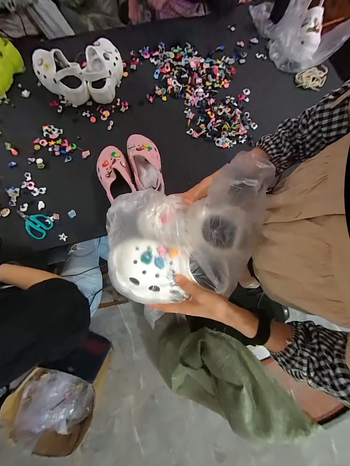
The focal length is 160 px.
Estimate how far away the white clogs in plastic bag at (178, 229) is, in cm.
32.5
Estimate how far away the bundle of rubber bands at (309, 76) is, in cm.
73.0
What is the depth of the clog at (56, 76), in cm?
64.8
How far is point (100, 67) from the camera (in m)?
0.617
